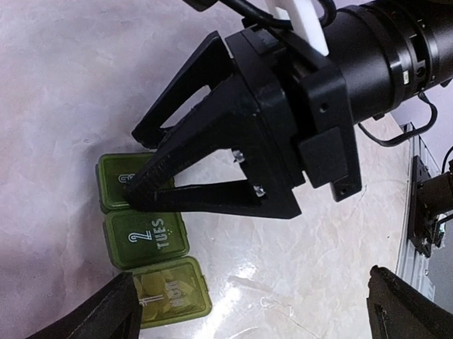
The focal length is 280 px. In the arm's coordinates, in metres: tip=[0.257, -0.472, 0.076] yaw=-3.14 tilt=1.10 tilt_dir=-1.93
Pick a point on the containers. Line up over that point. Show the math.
Containers: pixel (146, 238)
Going straight down, the gripper lands at: (210, 290)
Gap right in the image ≈ -0.031 m
Gap up in the image ≈ 0.023 m
Image right, in the arm's axes = (cos(yaw), sin(yaw)) = (cos(-3.14), sin(-3.14)) = (-1.000, -0.002)
Image up, in the arm's axes = (-sin(yaw), cos(yaw)) = (0.002, -1.000)
Move = gap right · image right + gap up · image up = -0.031 · (-1.000, -0.002) + 0.023 · (0.002, -1.000) = (0.031, -0.023) m
Goal = tip + move = (0.257, -0.472) + (0.031, -0.023) = (0.288, -0.495) m
Length of the move = √(0.031² + (-0.023)²) = 0.039 m
Already lined up (within 0.02 m)? 0.039 ≥ 0.02, so no
